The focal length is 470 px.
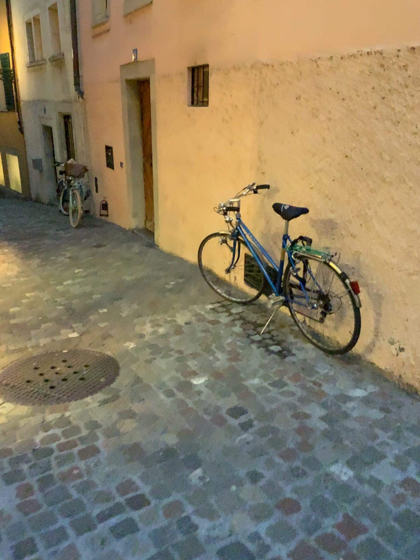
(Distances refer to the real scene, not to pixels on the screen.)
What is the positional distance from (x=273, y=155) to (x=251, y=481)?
7.86ft

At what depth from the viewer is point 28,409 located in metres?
2.40

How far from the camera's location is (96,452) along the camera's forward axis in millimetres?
2045

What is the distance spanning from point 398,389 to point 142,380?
1.45m

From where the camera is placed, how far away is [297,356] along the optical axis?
3018 millimetres

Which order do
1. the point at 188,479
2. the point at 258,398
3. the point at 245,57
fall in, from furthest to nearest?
1. the point at 245,57
2. the point at 258,398
3. the point at 188,479

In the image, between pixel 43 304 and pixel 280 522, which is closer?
pixel 280 522

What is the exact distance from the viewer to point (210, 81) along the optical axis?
14.0 ft

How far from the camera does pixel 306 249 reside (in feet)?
9.50

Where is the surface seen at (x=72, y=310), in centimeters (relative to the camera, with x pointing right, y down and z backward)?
(-114, 31, -389)

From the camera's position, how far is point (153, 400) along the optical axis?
2506 millimetres

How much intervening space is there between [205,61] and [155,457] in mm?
3615

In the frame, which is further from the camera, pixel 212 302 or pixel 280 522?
pixel 212 302

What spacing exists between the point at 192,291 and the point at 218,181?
105 centimetres

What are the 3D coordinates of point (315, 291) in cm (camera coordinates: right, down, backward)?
(70, 11, -310)

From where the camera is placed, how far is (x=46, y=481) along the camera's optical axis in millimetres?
1863

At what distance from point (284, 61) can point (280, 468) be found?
2651 mm

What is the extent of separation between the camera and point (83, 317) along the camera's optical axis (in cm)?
374

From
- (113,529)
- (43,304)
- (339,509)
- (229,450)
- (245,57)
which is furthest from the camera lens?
(43,304)

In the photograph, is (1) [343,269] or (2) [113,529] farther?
(1) [343,269]

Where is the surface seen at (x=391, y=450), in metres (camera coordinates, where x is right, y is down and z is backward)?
(0.81, 0.79, -2.08)

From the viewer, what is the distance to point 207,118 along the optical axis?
14.5ft

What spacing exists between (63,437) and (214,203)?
2.84 m
